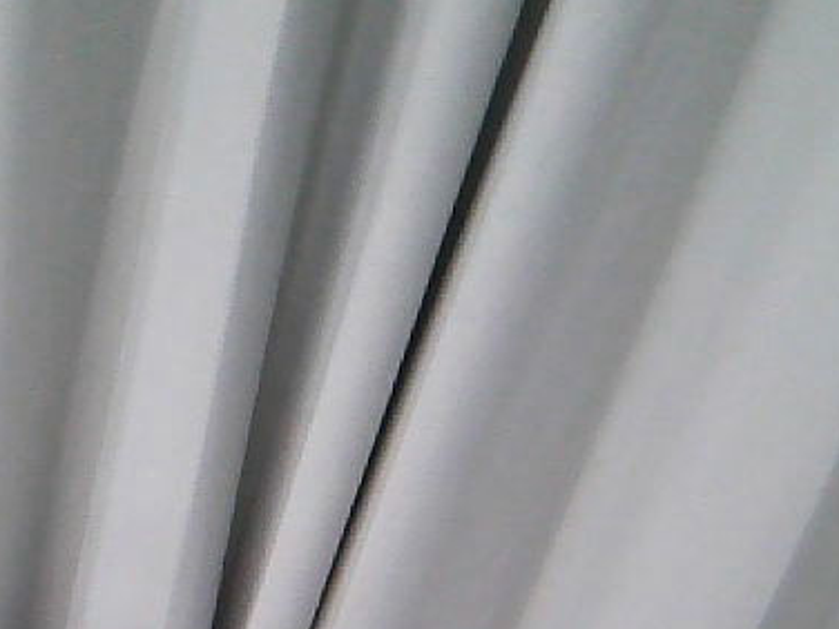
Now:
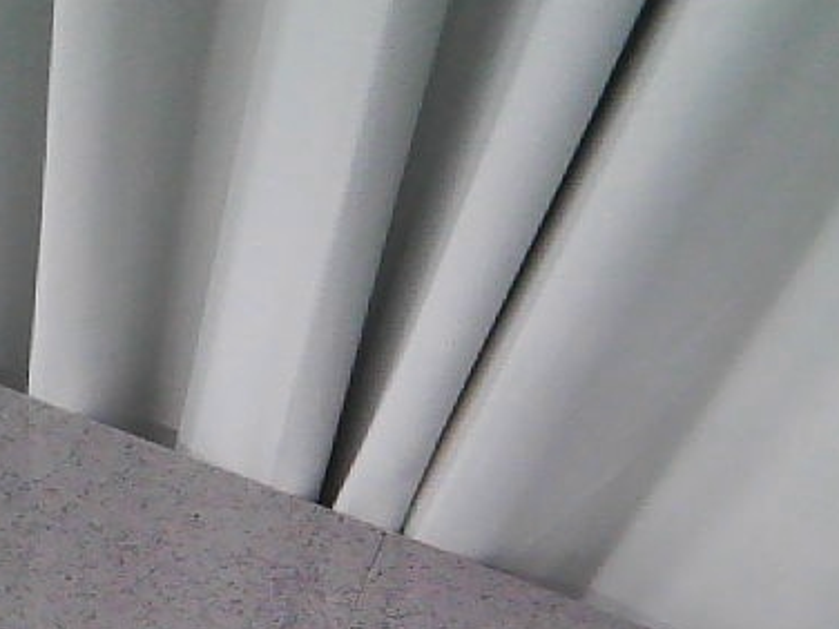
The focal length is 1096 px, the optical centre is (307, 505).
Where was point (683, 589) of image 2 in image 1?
out of view
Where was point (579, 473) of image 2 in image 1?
out of view
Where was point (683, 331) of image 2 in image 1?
[486, 561]
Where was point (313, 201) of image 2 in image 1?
[171, 473]
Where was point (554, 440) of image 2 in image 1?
out of view
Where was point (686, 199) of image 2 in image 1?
[470, 453]
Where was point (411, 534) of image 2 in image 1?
out of view
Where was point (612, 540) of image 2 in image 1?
out of view
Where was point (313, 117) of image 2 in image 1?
[168, 405]
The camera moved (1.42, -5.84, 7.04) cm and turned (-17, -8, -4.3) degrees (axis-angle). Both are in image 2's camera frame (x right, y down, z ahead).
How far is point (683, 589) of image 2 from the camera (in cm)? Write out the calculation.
In image 1: out of view, so can't triangulate
Depth ~ 63.7 cm
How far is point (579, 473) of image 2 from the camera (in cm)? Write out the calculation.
In image 1: out of view, so can't triangulate
Depth ~ 60.4 cm
